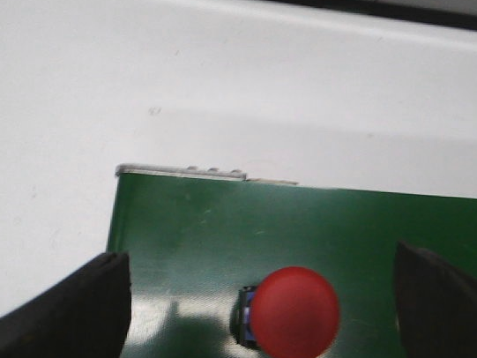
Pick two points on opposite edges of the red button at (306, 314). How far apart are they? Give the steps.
Real size ~ 3.6 cm
Edges: (250, 314), (339, 314)
Size in the image = 339 - 250 = 89 px
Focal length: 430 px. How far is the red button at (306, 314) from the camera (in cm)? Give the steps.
Distance = focal length * real size / size in the image = 430 * 3.6 / 89 = 17.4 cm
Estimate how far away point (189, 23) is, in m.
0.372
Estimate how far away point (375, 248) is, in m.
0.262
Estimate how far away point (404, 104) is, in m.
0.372
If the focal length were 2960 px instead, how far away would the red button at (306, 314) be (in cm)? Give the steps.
Distance = focal length * real size / size in the image = 2960 * 3.6 / 89 = 119.7 cm
